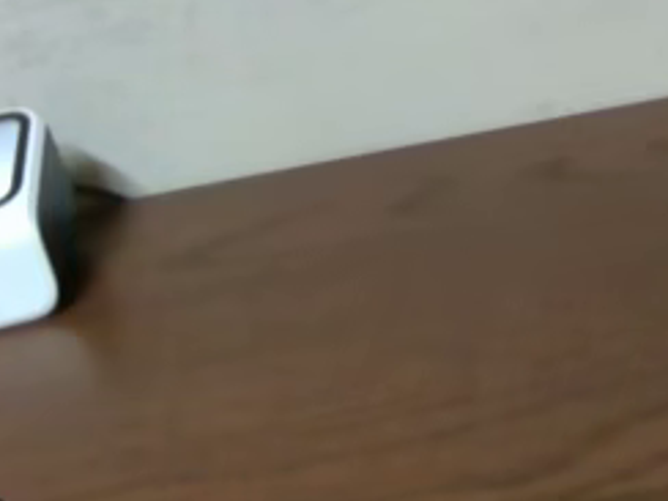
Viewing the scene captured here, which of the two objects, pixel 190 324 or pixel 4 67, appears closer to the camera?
pixel 190 324

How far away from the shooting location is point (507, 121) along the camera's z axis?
0.614 m

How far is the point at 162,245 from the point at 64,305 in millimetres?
71

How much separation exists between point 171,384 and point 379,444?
0.122 meters

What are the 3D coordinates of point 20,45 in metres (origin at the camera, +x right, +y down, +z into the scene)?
(-0.196, -0.131, 0.601)

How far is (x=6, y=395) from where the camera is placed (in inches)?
18.27

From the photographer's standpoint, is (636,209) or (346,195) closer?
(636,209)

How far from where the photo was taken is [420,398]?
0.381m

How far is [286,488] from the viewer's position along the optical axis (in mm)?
353

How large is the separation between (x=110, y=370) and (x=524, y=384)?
210mm

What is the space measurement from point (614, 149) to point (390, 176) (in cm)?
14.5

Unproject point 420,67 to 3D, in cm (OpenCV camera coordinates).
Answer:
(6.0, -12.3, 59.8)

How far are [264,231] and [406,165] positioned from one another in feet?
0.353

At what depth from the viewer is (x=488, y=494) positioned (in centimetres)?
32.2

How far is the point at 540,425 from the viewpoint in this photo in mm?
345

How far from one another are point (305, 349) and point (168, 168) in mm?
251

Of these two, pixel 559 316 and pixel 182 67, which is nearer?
pixel 559 316

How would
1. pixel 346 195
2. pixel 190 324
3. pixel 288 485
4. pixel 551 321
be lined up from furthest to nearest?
1. pixel 346 195
2. pixel 190 324
3. pixel 551 321
4. pixel 288 485

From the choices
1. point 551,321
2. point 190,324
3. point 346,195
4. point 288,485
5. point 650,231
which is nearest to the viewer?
point 288,485

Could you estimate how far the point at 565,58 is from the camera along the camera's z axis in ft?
1.937

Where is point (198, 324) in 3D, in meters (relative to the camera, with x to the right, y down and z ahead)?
(-0.068, 0.039, 0.480)

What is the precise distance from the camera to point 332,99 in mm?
611

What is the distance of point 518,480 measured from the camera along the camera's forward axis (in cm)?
32.4
